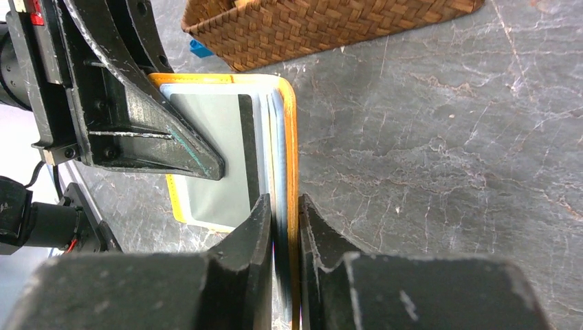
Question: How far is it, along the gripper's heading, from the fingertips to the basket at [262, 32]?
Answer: 189 mm forward.

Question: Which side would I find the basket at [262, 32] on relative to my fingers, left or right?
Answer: Looks like left.

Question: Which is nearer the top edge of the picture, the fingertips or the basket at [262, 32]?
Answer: The basket at [262, 32] is nearer the top of the picture than the fingertips.

